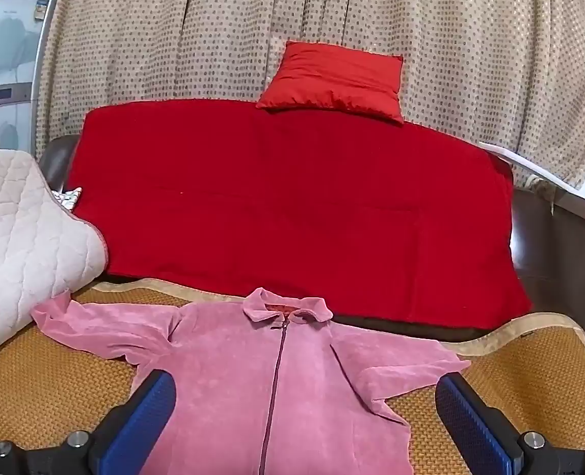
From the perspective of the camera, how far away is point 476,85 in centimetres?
84.2

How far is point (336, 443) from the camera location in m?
0.366

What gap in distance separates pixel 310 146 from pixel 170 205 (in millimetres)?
389

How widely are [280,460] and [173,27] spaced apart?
4.245 ft

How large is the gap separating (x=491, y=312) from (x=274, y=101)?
0.792m

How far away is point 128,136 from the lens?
33.16 inches

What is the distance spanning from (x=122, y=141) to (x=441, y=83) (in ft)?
3.419

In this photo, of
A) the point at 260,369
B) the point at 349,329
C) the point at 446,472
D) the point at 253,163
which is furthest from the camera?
the point at 253,163

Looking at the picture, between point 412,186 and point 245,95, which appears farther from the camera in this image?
point 245,95

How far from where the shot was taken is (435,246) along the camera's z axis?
699 millimetres

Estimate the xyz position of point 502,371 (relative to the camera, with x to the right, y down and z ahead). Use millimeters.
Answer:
(448, 271, 514)

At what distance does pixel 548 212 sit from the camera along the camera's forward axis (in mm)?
783

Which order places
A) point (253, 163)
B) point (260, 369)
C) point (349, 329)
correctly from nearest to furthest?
point (260, 369) → point (349, 329) → point (253, 163)

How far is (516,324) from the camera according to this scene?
582 millimetres

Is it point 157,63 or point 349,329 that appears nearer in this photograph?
point 349,329

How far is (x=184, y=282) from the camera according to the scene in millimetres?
720

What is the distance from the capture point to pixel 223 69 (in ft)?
3.207

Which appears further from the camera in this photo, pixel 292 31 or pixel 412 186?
pixel 292 31

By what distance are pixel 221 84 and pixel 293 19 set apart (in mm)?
350

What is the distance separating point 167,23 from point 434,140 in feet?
3.313

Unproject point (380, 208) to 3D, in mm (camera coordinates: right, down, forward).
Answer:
(209, -72, 734)

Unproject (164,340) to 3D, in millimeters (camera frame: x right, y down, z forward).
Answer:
(-227, 175, 501)

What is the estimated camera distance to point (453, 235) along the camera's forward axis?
71.0 centimetres
